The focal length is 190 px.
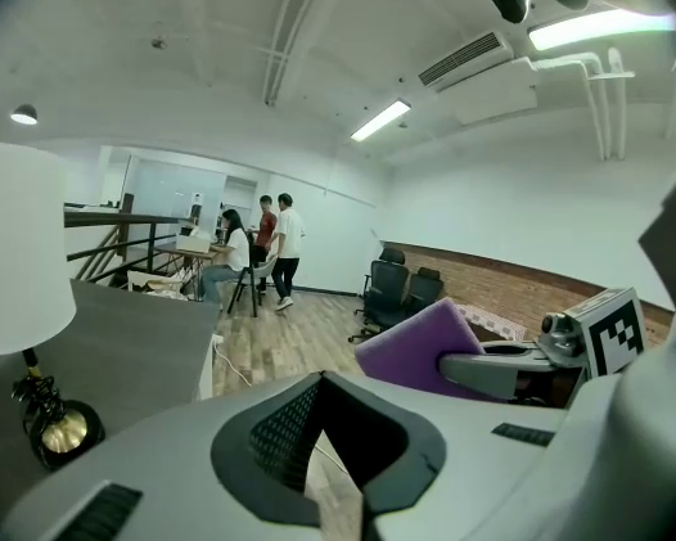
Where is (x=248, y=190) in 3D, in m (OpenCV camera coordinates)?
(-2.344, -2.132, 4.602)

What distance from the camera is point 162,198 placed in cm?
338.6

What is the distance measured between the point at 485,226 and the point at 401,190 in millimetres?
1916

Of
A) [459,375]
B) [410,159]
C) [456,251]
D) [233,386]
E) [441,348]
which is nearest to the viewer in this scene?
[459,375]

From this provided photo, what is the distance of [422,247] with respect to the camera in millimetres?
3305

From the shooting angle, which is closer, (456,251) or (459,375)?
(459,375)

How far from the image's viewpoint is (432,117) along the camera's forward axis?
87.49 inches

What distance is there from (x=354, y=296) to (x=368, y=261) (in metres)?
0.87

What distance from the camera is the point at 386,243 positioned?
13.519 ft

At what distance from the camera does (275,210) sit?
3.52 m

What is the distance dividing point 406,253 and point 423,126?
2.22 m

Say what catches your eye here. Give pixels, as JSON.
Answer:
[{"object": "desk", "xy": [199, 258]}]

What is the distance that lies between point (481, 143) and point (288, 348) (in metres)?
3.80

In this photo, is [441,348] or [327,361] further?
[327,361]

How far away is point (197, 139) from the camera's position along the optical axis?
2417 mm

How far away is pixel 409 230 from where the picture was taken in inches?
138.43

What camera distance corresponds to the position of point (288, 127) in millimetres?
3008

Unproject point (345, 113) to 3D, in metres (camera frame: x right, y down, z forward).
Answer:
(0.160, -2.746, 2.848)
